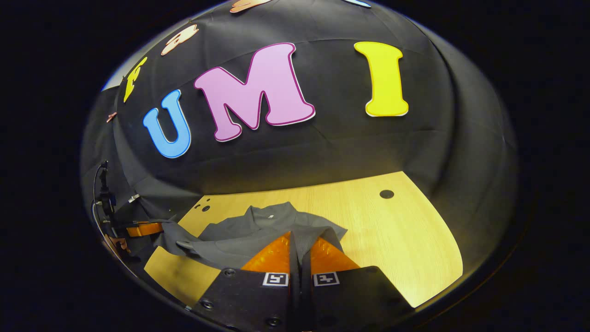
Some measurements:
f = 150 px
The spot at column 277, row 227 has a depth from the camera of 0.451 m.
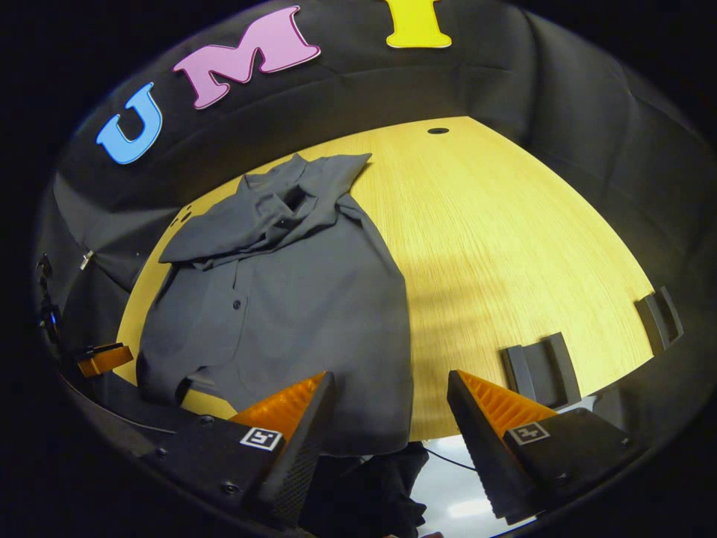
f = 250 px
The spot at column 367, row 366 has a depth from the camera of 0.191 m.
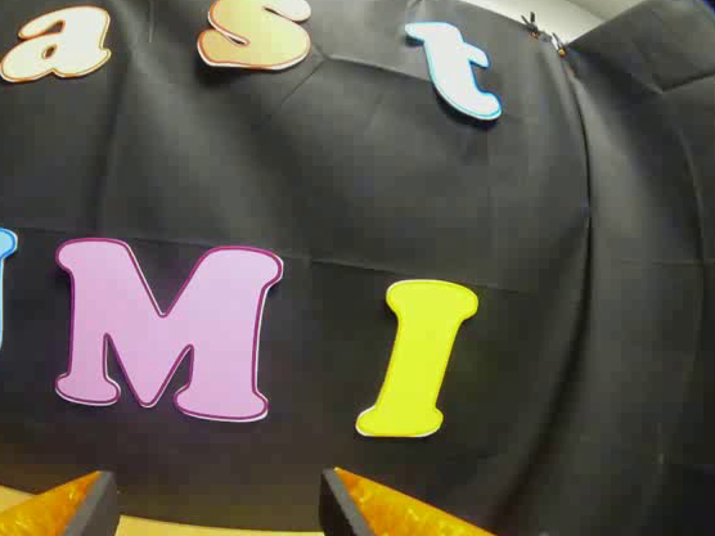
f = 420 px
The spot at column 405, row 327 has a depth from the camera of 0.673 m.
